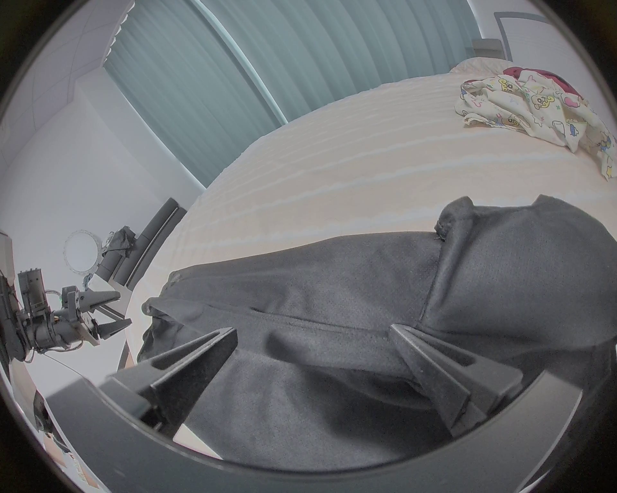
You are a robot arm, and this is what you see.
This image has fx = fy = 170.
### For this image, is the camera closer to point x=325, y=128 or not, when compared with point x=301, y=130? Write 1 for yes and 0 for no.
1

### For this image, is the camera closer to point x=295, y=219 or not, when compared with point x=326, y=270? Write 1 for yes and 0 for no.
0

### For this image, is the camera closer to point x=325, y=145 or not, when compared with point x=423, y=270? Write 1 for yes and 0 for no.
0

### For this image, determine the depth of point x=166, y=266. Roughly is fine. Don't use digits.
forty-two centimetres

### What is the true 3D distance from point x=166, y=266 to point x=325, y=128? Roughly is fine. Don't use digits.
sixty-five centimetres

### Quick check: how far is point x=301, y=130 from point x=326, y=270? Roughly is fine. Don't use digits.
sixty-seven centimetres

